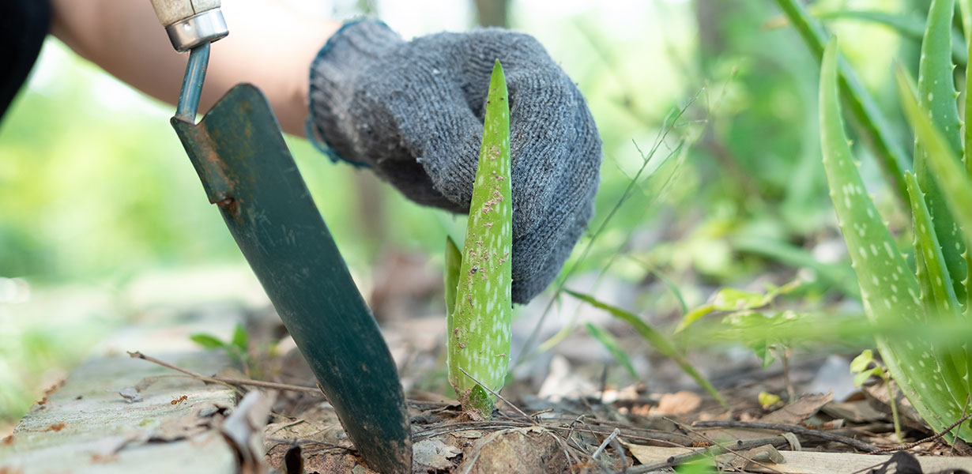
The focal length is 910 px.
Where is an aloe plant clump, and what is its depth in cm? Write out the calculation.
Position in the image: (483, 270)
Edge pixels: (472, 415), (498, 60)
Apparent size = sqrt((498 - 472)^2 + (415 - 60)^2) = 356 px
True size ≈ 14.7 cm
Distance = focal length * true size / apparent size = 910 * 14.7 / 356 = 37.6 cm
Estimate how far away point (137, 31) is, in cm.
51.8
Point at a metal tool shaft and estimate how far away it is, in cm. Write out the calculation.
Position in the image: (193, 84)
Edge pixels: (184, 119), (203, 43)
Apparent size = sqrt((203 - 184)^2 + (119 - 43)^2) = 78 px
True size ≈ 3.1 cm
Distance = focal length * true size / apparent size = 910 * 3.1 / 78 = 36.2 cm
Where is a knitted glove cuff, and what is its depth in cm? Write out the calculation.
Position in the image: (342, 80)
Edge pixels: (319, 147), (366, 18)
Apparent size = sqrt((366 - 319)^2 + (147 - 18)^2) = 137 px
True size ≈ 7.3 cm
Distance = focal length * true size / apparent size = 910 * 7.3 / 137 = 48.5 cm
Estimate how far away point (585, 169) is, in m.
0.419
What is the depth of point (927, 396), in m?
0.375
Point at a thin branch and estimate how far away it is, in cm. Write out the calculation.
Position in the image: (227, 378)
Edge pixels: (128, 355), (321, 393)
Apparent size = sqrt((321 - 128)^2 + (393 - 355)^2) = 197 px
True size ≈ 8.7 cm
Distance = focal length * true size / apparent size = 910 * 8.7 / 197 = 40.2 cm
